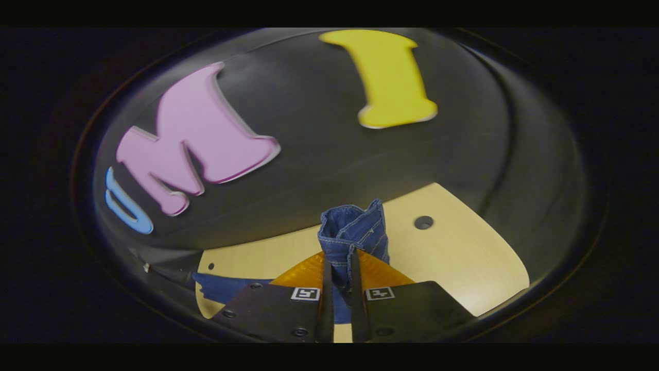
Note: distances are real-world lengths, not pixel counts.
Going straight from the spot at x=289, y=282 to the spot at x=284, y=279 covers 7 mm.
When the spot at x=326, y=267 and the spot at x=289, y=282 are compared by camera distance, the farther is the spot at x=326, y=267.
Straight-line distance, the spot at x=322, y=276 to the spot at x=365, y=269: 33 mm.
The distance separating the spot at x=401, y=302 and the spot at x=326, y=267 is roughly 69 mm.
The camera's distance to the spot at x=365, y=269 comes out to 103 mm.
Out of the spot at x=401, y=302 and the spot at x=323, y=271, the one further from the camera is the spot at x=323, y=271.
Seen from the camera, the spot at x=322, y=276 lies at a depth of 96 mm.
